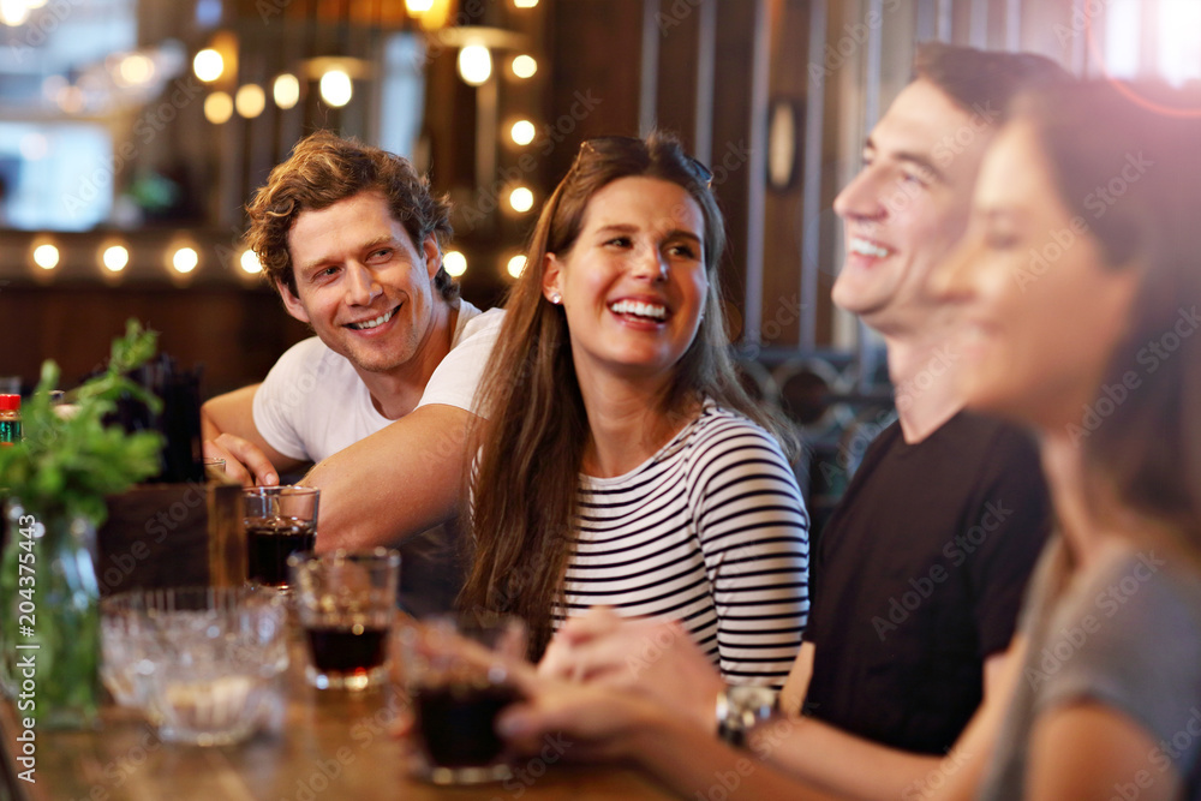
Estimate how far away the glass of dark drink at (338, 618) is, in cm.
113.7
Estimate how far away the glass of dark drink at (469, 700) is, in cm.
89.8
